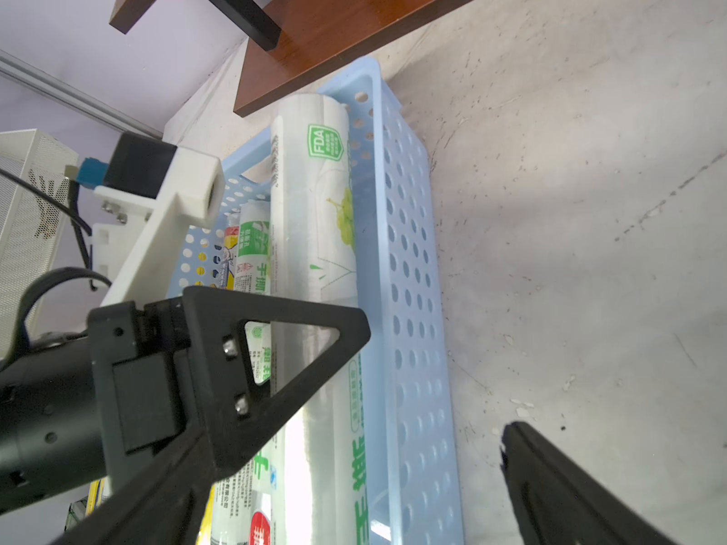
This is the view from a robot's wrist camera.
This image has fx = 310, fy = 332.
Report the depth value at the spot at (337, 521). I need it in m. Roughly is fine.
It's 0.14 m away.

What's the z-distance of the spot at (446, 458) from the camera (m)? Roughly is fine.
0.17 m, roughly.

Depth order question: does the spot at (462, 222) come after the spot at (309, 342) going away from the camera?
yes

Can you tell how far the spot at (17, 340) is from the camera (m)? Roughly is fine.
Looks like 0.12 m.

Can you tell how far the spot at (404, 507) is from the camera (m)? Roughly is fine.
The spot at (404, 507) sits about 0.13 m away.

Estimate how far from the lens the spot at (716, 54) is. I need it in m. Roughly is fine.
Its depth is about 0.15 m.

